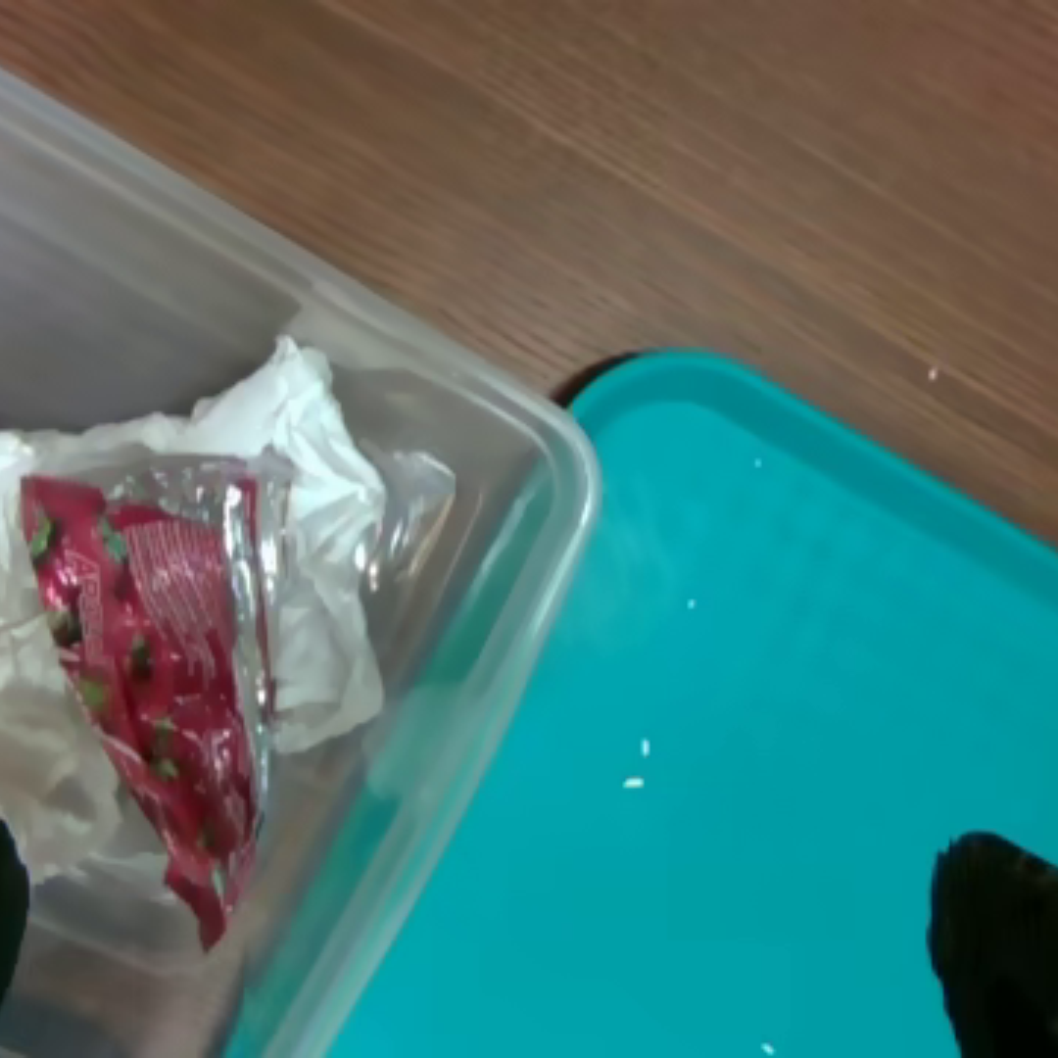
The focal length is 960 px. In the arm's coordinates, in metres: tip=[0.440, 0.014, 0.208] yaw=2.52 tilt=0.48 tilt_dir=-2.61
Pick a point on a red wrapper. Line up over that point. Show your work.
Red wrapper: pixel (148, 539)
Where the gripper would land: (349, 636)
Gap right in the picture ≈ -0.051 m
Gap up in the picture ≈ 0.029 m
Picture right, in the arm's axes = (cos(yaw), sin(yaw)) = (cos(2.52), sin(2.52)) = (-0.813, 0.582)
Picture up, in the arm's axes = (-sin(yaw), cos(yaw)) = (-0.582, -0.813)
Move = gap right × picture right + gap up × picture up = -0.051 × (-0.813, 0.582) + 0.029 × (-0.582, -0.813) = (0.025, -0.053) m
Target = tip + move = (0.440, 0.014) + (0.025, -0.053) = (0.465, -0.039) m
Length of the move = √(0.025² + (-0.053)²) = 0.059 m
Lined up already (within 0.02 m)? 0.059 ≥ 0.02, so no
